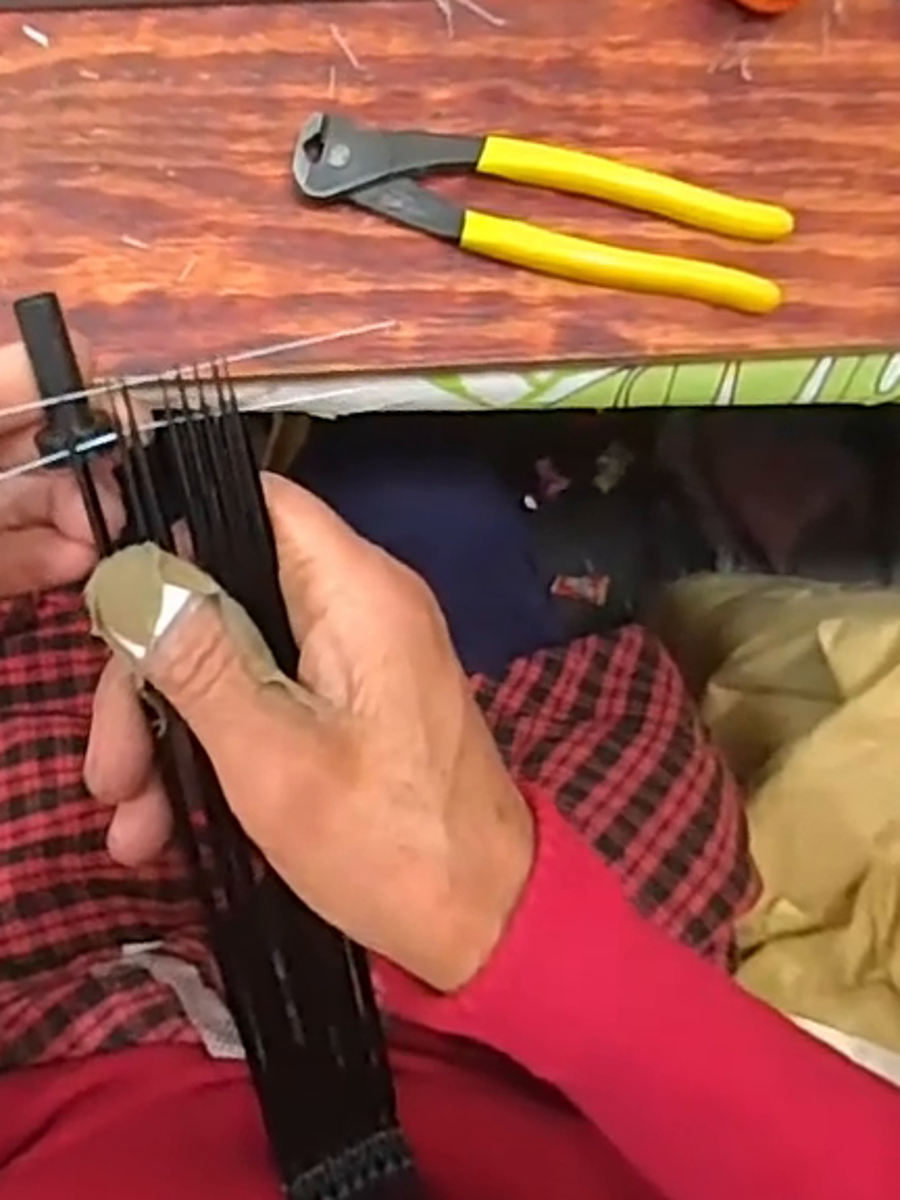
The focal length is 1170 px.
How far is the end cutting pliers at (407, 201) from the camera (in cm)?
39.4
